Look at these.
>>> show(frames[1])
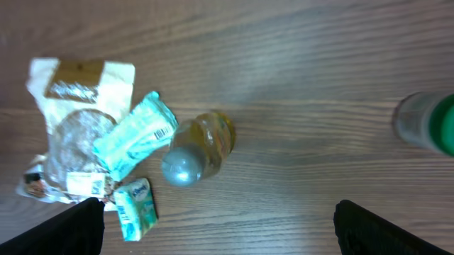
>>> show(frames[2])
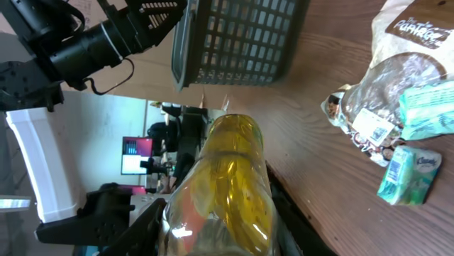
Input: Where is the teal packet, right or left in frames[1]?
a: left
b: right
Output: a
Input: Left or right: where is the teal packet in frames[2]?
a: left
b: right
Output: b
